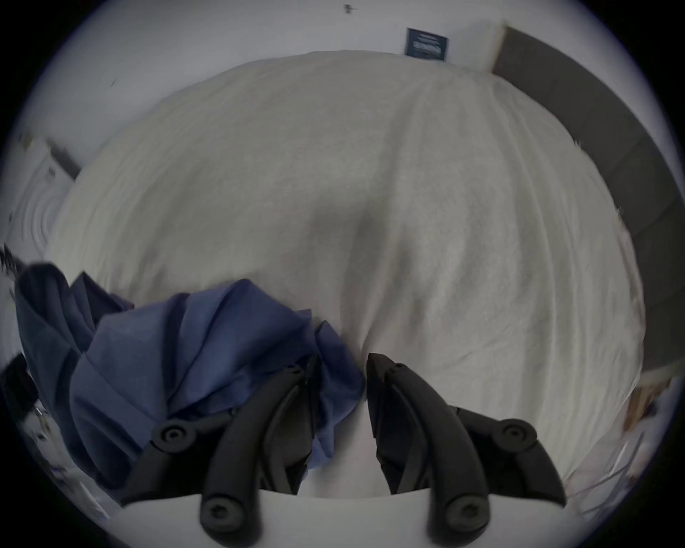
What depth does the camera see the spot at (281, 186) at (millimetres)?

150

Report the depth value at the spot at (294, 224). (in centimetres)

13.9

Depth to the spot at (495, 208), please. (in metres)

0.145

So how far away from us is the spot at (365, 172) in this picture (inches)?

6.0

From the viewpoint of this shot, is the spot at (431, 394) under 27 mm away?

no

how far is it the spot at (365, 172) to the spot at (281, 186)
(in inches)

2.8

